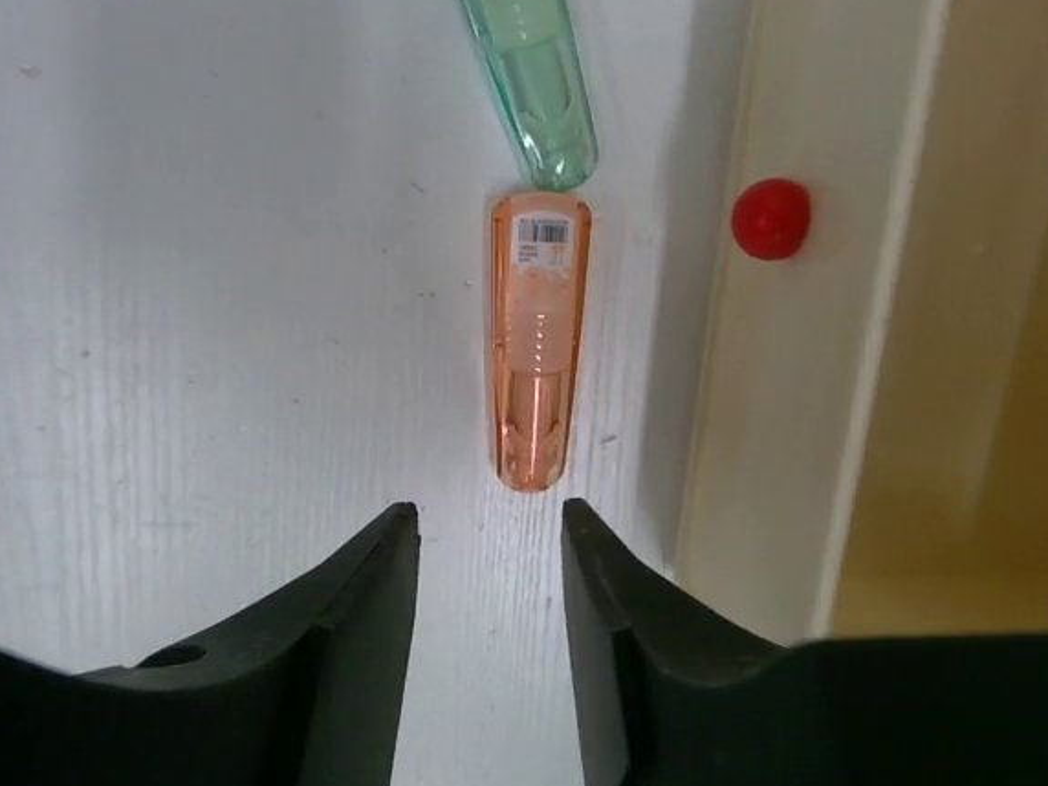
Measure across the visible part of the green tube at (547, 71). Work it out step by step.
Real size ≈ 2.4 cm
Opposite edges: (494, 89), (580, 61)
Apparent size = √((580 − 494)² + (89 − 61)²) = 90 px
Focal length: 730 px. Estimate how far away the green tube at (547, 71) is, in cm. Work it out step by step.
Depth = focal length × real size / apparent size = 730 × 2.4 / 90 = 19.5 cm
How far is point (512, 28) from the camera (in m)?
0.185
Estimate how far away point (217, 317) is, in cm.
19.5
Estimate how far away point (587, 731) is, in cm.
10.4
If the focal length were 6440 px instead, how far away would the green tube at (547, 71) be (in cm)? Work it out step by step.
Depth = focal length × real size / apparent size = 6440 × 2.4 / 90 = 171.7 cm
